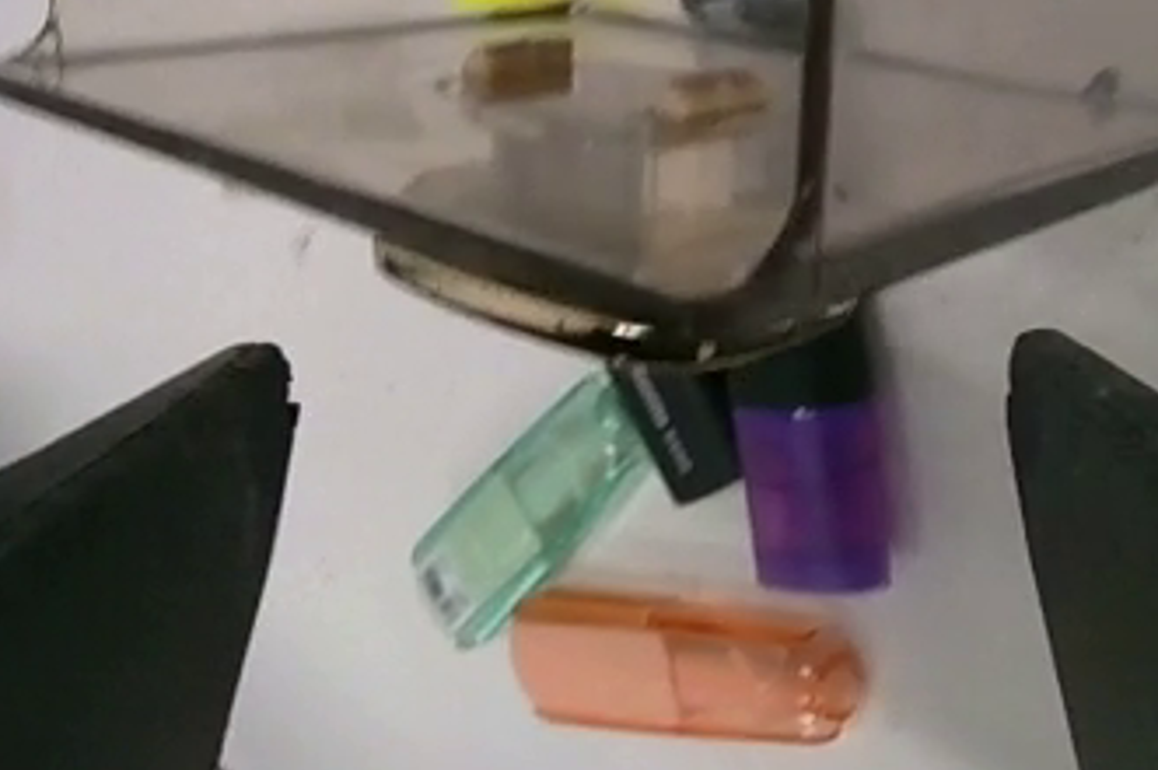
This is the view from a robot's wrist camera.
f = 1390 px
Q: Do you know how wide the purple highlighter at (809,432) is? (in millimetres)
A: Around 24 millimetres across.
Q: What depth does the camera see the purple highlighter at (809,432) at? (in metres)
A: Roughly 0.226 metres.
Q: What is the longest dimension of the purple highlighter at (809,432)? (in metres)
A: It comes to about 0.040 metres.
